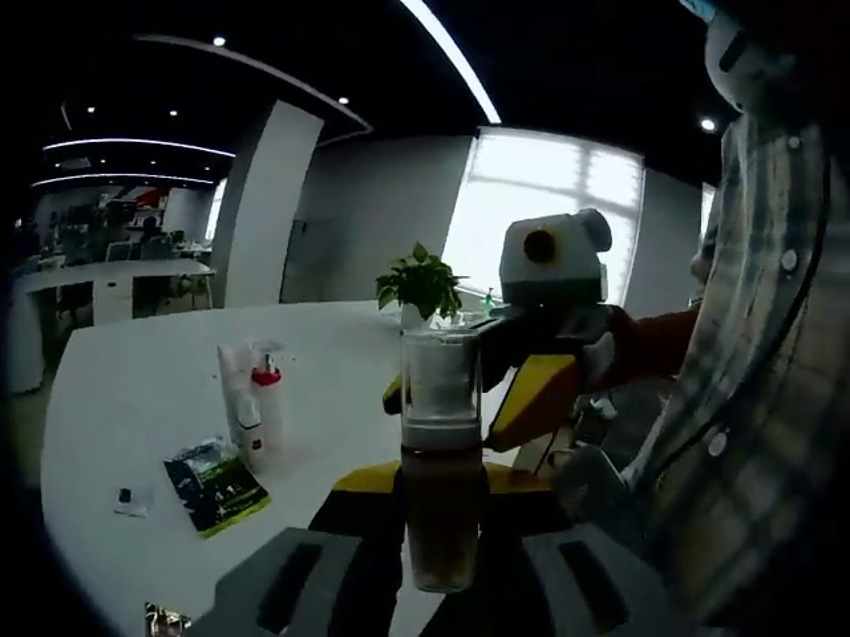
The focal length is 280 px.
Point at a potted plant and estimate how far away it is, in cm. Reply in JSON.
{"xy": [420, 282], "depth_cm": 114.5}
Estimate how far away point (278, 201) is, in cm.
225.9
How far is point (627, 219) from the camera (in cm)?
201.2
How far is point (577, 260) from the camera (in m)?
0.162
